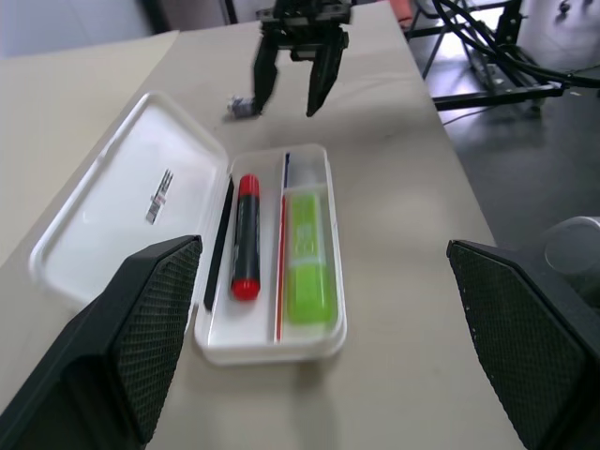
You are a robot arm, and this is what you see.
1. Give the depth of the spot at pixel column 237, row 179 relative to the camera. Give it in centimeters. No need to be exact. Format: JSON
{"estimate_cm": 33}
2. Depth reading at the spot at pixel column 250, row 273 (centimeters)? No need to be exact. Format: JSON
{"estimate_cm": 24}
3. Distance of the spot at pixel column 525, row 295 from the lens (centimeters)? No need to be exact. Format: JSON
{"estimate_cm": 7}
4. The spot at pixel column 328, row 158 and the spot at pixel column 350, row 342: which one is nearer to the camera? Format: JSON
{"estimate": "spot at pixel column 350, row 342"}
